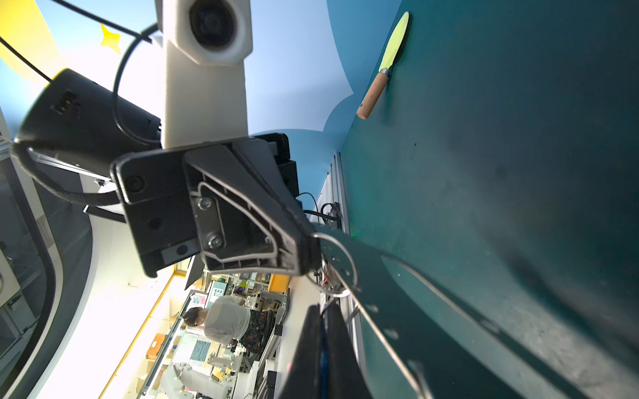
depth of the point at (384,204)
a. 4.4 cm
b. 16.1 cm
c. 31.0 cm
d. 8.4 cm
c. 31.0 cm
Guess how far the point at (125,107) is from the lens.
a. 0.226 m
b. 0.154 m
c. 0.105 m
b. 0.154 m
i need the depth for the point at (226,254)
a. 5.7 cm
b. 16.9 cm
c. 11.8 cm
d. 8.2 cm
c. 11.8 cm
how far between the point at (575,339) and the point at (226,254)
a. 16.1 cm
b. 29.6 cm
a. 16.1 cm
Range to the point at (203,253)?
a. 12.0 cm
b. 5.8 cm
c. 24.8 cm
a. 12.0 cm
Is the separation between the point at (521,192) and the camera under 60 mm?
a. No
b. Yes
a. No
